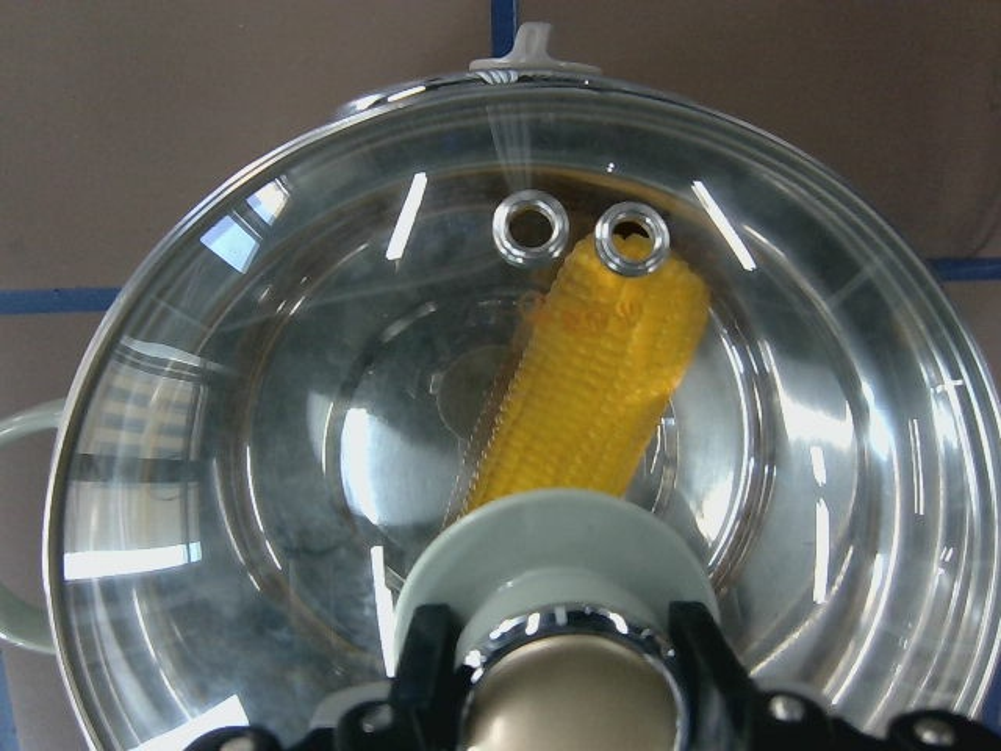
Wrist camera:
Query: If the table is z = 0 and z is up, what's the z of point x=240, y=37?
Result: Its height is 0.0 inches.
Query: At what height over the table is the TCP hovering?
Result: I'd estimate 6.5 inches.
